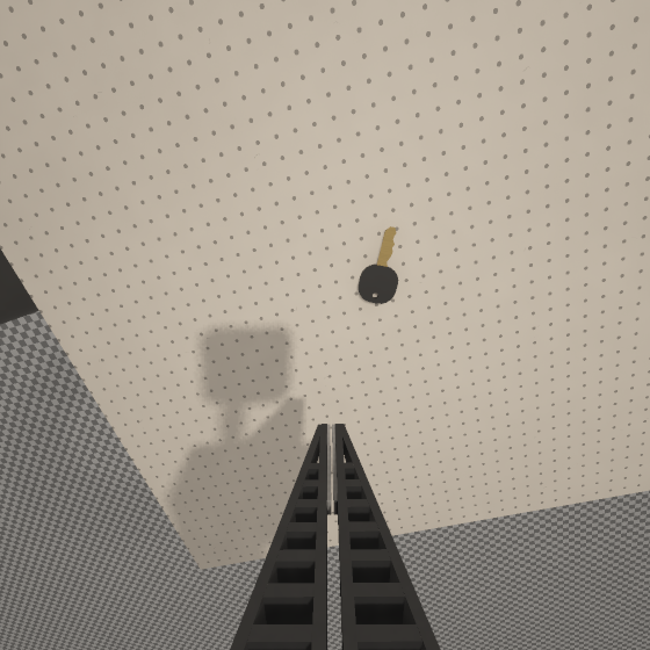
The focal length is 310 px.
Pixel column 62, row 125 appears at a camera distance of 17.8 cm.
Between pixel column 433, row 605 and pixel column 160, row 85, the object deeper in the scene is pixel column 433, row 605.
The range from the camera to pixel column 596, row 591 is 150.1 cm.
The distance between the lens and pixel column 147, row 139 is 18.0 cm.
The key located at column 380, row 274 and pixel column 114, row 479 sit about 157.3 cm from each other.
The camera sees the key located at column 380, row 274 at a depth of 20.2 cm.
